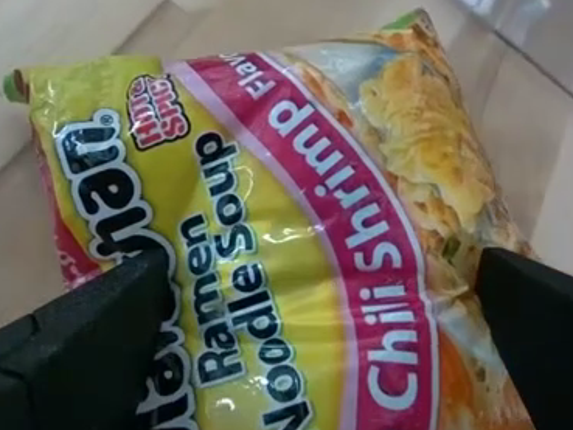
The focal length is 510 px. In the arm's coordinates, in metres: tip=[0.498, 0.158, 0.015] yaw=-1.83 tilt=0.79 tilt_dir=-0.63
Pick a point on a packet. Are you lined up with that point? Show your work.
Packet: pixel (283, 166)
Going straight down, the gripper lands at: (322, 269)
Error right in the picture ~ -0.016 m
Error up in the picture ~ 0.017 m
Picture right, in the arm's axes = (cos(yaw), sin(yaw)) = (cos(-1.83), sin(-1.83)) = (-0.256, -0.967)
Picture up, in the arm's axes = (-sin(yaw), cos(yaw)) = (0.967, -0.256)
Move = error right * picture right + error up * picture up = -0.016 * (-0.256, -0.967) + 0.017 * (0.967, -0.256) = (0.021, 0.011) m
New position = tip + move = (0.498, 0.158) + (0.021, 0.011) = (0.519, 0.169) m
Length of the move = sqrt(0.021**2 + 0.011**2) = 0.024 m
Lined up (within 0.02 m)? 0.024 >= 0.02, so no
